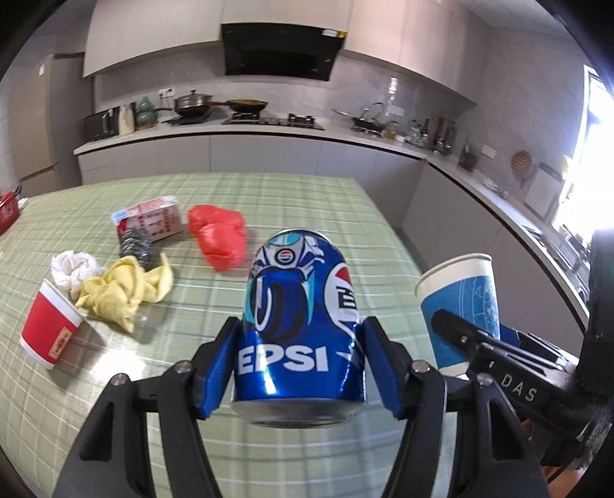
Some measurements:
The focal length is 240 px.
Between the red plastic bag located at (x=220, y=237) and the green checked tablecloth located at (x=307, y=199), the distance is 229 millimeters.
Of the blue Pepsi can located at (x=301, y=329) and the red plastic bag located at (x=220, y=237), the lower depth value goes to the blue Pepsi can.
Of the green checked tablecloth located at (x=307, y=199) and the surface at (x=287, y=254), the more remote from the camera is the green checked tablecloth located at (x=307, y=199).
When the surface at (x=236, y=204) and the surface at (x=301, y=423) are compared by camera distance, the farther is the surface at (x=236, y=204).
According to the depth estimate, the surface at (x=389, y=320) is 252 millimeters from the camera.
